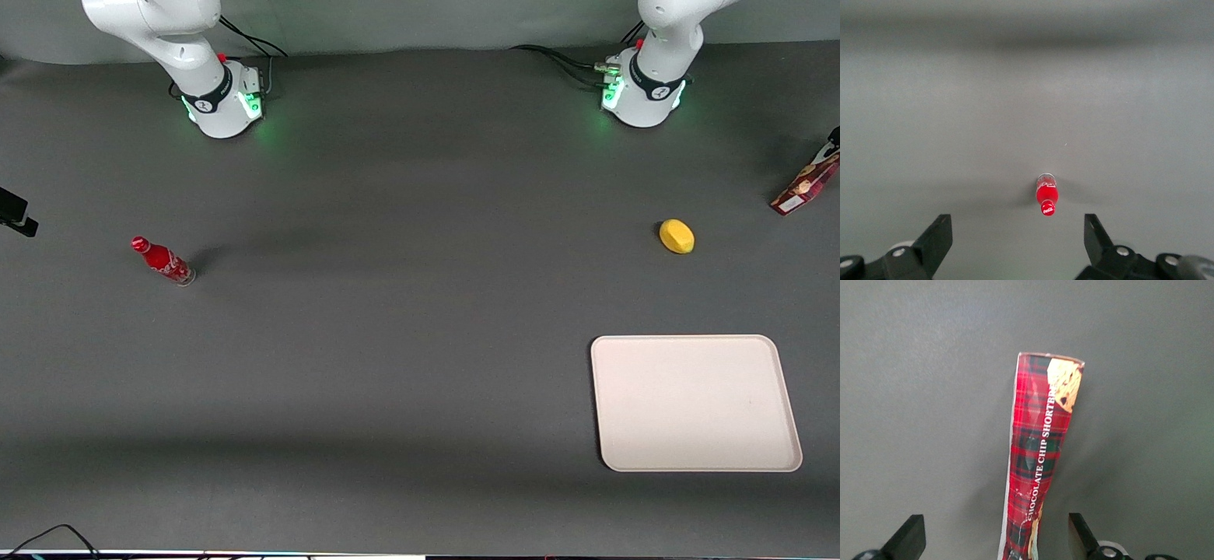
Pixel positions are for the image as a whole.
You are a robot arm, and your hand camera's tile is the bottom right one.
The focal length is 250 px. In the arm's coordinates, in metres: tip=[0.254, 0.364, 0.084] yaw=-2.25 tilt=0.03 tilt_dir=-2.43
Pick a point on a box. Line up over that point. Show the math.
Box: pixel (1037, 470)
Spot straight below the gripper: (997, 473)
Offset right in the image ≈ 0.027 m
Offset up in the image ≈ 0.032 m
Image right, in the arm's axes = (cos(yaw), sin(yaw)) = (cos(-2.25), sin(-2.25)) = (-0.628, -0.778)
Image up, in the arm's axes = (-sin(yaw), cos(yaw)) = (0.778, -0.628)
Move = offset right · image right + offset up · image up = 0.027 · (-0.628, -0.778) + 0.032 · (0.778, -0.628) = (0.008, -0.041) m
New position = tip + move = (0.254, 0.364) + (0.008, -0.041) = (0.262, 0.323) m
Length of the move = √(0.008² + (-0.041)²) = 0.042 m
Lined up already (within 0.02 m)? 0.042 ≥ 0.02, so no
